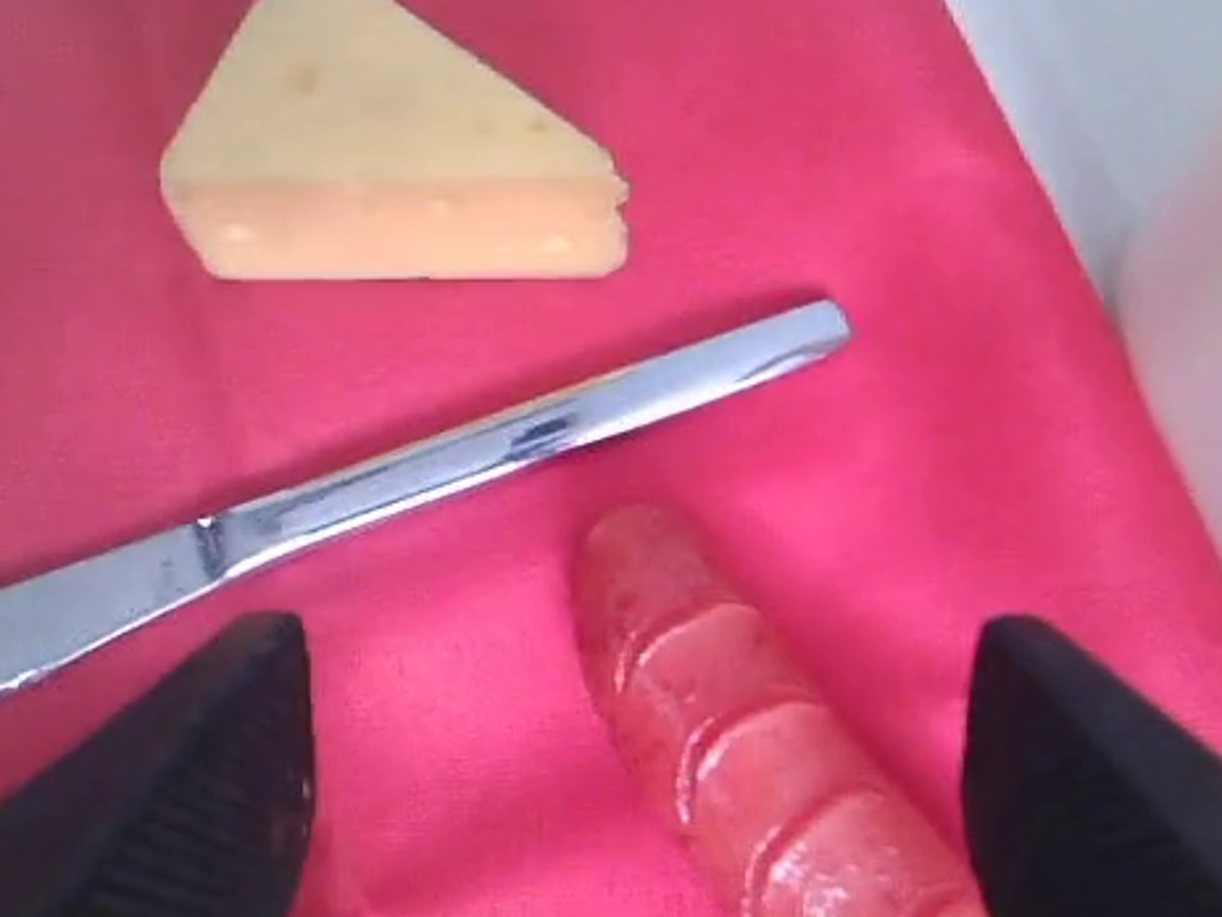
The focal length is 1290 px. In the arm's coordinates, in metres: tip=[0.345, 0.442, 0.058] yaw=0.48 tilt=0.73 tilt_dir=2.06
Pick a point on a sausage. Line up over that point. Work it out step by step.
Sausage: pixel (759, 781)
Going straight down, the gripper lands at: (636, 761)
Error right in the picture ≈ 0.017 m
Error up in the picture ≈ -0.003 m
Picture right, in the arm's axes = (cos(yaw), sin(yaw)) = (cos(0.48), sin(0.48)) = (0.887, 0.462)
Picture up, in the arm's axes = (-sin(yaw), cos(yaw)) = (-0.462, 0.887)
Move = error right * picture right + error up * picture up = 0.017 * (0.887, 0.462) + (-0.003) * (-0.462, 0.887) = (0.016, 0.005) m
Goal = tip + move = (0.345, 0.442) + (0.016, 0.005) = (0.361, 0.447) m
Length of the move = sqrt(0.016^2 + 0.005^2) = 0.017 m
Lined up to begin with (within 0.02 m)? 0.017 < 0.02, so yes
